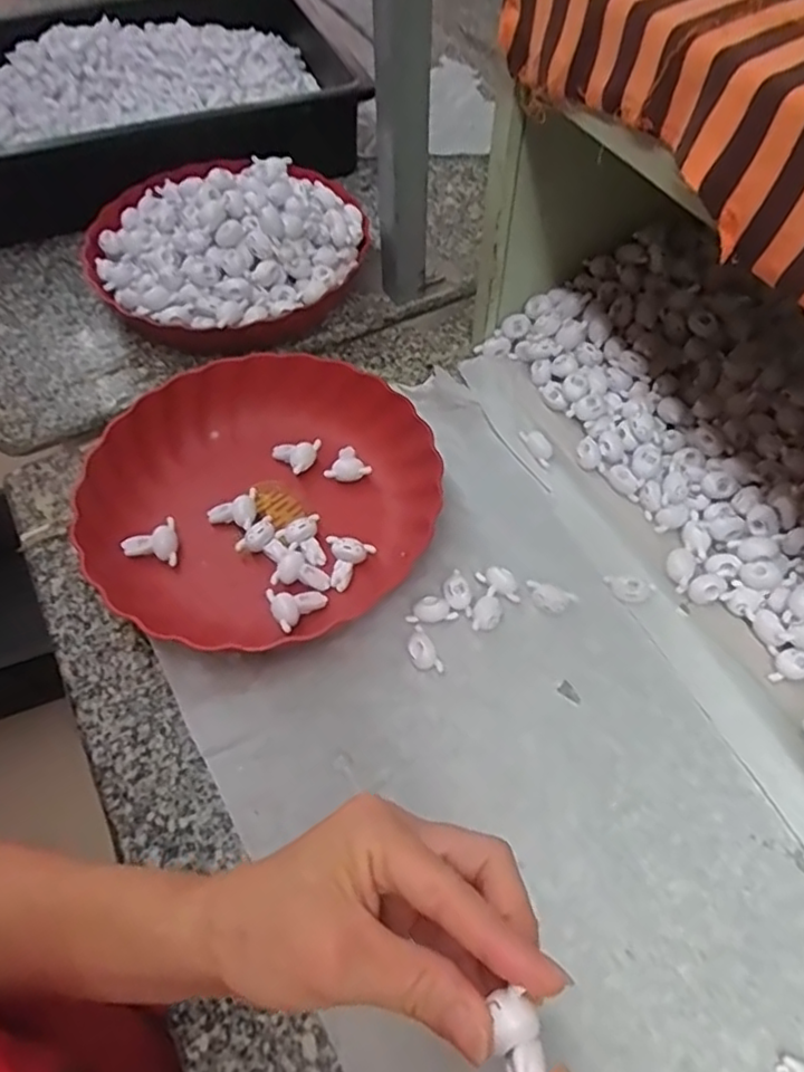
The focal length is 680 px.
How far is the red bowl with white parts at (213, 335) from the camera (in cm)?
61.2
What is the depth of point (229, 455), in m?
0.47
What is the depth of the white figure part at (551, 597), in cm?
46.2
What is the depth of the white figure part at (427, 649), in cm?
43.3
